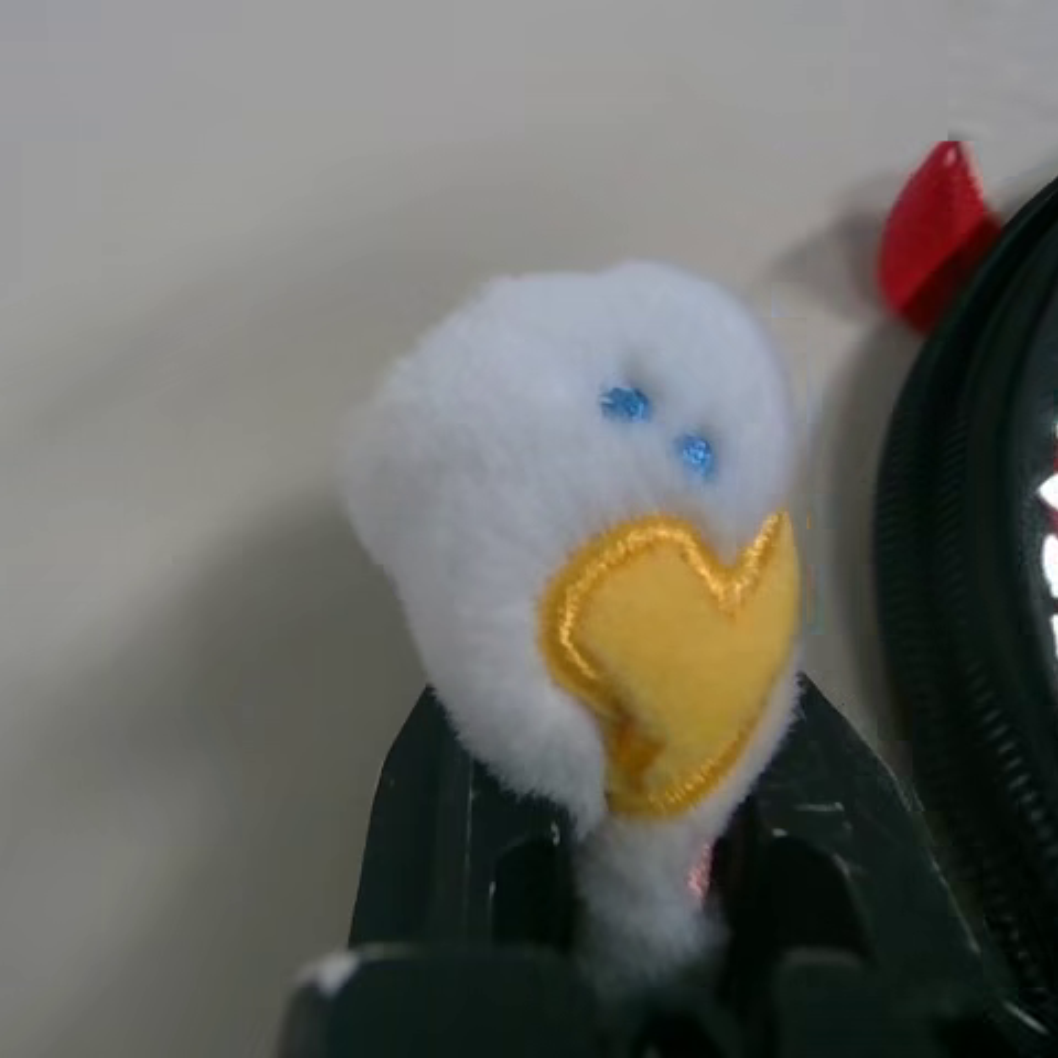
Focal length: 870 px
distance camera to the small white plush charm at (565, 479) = 0.07 metres
